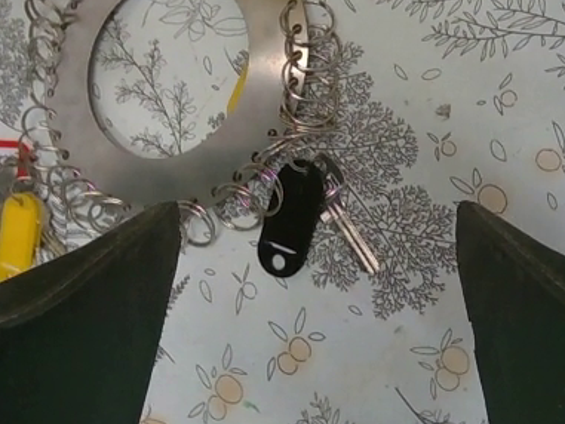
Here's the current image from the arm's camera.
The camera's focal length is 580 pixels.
Question: If the camera panned left, would the yellow-tagged key at (21,217)'s distance from the centre of the view grow?
Answer: No.

Question: If I'm looking into the lens and want the black-tagged key at (285,232) moved next to the yellow-tagged key at (21,217), do I move it to my left or right?
Answer: Right.

